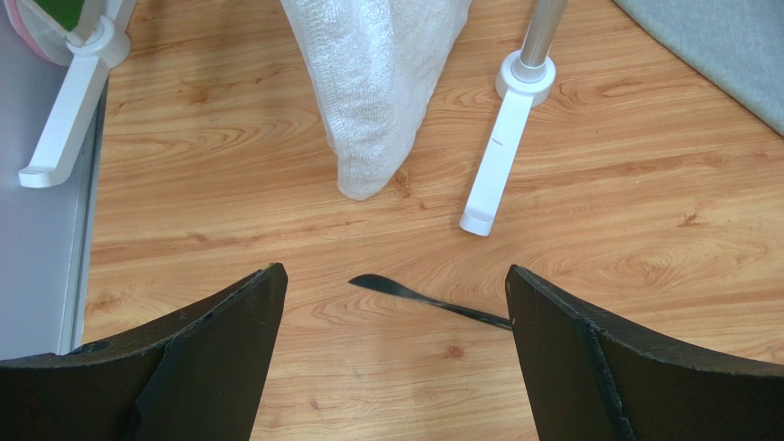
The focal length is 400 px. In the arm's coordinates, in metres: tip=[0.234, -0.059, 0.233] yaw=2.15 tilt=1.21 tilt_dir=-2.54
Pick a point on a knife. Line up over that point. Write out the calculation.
Knife: at (428, 300)
Going straight down, the gripper lands at: (410, 326)
Gap right in the image: about 0.017 m
Gap up in the image: about 0.024 m
Image right, in the arm's axes = (cos(yaw), sin(yaw)) = (cos(2.15), sin(2.15)) = (-0.547, 0.837)
Image up, in the arm's axes = (-sin(yaw), cos(yaw)) = (-0.837, -0.547)
Move = gap right * image right + gap up * image up = 0.017 * (-0.547, 0.837) + 0.024 * (-0.837, -0.547) = (-0.029, 0.001) m
Target = tip + move = (0.234, -0.059) + (-0.029, 0.001) = (0.205, -0.058) m
Length of the move = sqrt((-0.029)^2 + 0.001^2) = 0.029 m
Already lined up (within 0.02 m)? 0.029 >= 0.02, so no
